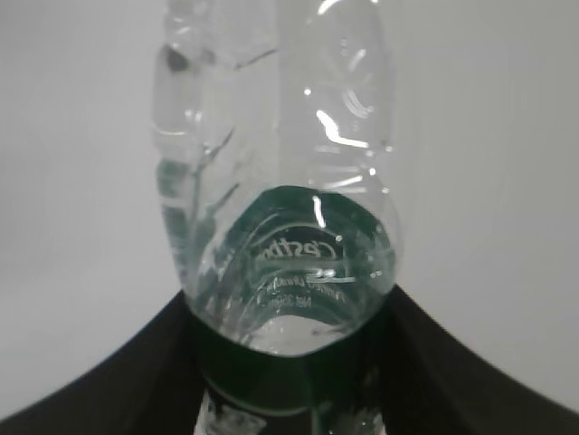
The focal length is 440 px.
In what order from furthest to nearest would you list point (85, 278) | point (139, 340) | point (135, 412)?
point (85, 278), point (139, 340), point (135, 412)

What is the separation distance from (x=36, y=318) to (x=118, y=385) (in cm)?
25.8

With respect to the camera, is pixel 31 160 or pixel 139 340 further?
pixel 31 160

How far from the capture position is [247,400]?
0.094 m

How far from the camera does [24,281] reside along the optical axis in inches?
10.71

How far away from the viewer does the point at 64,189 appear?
0.291 metres

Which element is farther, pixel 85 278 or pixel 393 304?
pixel 85 278

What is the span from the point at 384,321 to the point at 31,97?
245 millimetres

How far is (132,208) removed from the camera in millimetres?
363

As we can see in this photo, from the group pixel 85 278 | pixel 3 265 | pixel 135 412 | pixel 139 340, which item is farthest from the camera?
pixel 85 278

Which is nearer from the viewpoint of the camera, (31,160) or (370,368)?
(370,368)

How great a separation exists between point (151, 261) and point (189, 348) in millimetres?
325

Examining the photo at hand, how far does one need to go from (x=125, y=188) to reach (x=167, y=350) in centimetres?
29.0

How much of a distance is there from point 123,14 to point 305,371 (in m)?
0.304

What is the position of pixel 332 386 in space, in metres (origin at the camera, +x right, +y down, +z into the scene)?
(0.009, 0.040, 0.096)

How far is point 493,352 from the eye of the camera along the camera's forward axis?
1.087 ft

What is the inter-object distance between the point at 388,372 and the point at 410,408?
0.049 feet

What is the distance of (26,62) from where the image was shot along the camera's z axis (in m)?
0.249

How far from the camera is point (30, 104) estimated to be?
255mm

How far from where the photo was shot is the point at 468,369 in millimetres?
76

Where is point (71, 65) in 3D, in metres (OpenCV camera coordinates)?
(-0.137, -0.085, 0.280)

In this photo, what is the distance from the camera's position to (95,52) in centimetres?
29.7

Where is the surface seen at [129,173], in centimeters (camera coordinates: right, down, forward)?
(-12.7, -2.2, 35.0)
